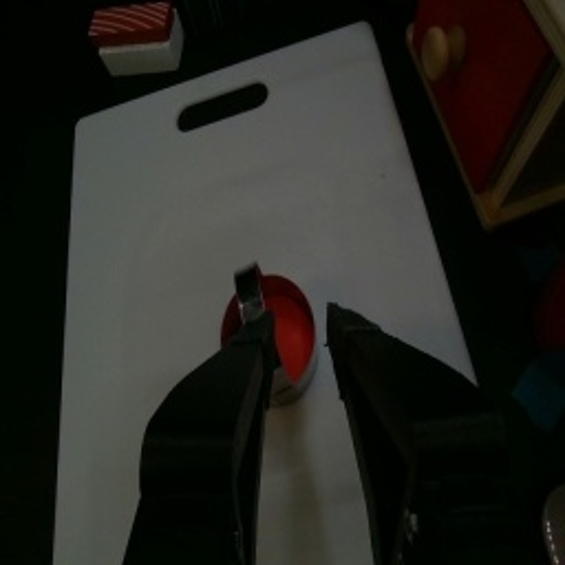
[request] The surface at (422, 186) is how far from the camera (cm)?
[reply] About 20.5 centimetres
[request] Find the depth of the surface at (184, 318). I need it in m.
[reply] About 0.204 metres
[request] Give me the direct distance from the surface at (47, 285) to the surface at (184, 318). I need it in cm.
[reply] About 10.2 centimetres
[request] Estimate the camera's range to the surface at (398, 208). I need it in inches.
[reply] About 8.0 inches
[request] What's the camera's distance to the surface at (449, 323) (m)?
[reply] About 0.179 metres
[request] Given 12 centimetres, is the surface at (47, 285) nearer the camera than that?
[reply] No
